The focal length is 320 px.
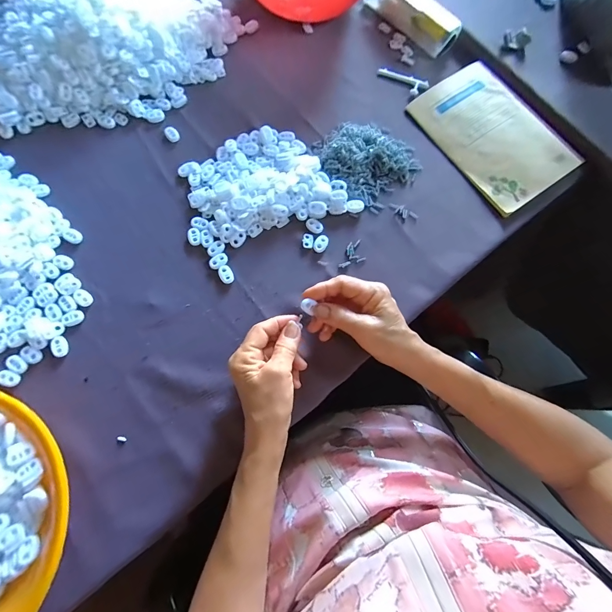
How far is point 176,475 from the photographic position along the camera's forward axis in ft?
1.054

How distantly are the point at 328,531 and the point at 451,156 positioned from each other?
46.5 cm

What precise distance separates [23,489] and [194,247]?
284mm

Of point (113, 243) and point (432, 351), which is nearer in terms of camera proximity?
point (432, 351)

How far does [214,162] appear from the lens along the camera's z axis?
1.373 ft

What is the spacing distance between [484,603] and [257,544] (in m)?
0.180

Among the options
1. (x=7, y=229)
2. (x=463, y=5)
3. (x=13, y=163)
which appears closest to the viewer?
(x=7, y=229)

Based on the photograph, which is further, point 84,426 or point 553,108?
point 553,108

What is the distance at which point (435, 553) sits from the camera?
208 mm

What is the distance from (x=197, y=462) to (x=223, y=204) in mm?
290

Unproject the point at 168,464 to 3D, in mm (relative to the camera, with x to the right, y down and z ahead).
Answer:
(-139, 160, 325)

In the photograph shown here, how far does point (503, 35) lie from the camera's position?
47.9 centimetres

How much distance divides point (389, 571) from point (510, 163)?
48.3 centimetres

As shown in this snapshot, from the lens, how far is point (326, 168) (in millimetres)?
415

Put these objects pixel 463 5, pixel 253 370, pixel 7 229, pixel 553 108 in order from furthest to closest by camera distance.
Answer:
pixel 463 5 > pixel 553 108 > pixel 7 229 > pixel 253 370

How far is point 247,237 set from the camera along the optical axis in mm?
393

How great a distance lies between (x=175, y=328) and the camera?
36.8cm

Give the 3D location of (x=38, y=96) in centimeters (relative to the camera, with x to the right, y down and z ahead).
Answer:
(-34.8, -27.2, 42.0)

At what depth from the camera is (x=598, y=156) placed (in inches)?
17.77

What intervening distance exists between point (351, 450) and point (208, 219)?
31.2 cm

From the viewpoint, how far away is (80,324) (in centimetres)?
36.2

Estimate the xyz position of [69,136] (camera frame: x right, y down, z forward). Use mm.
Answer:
(-316, -226, 430)

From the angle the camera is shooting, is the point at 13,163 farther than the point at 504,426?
Yes
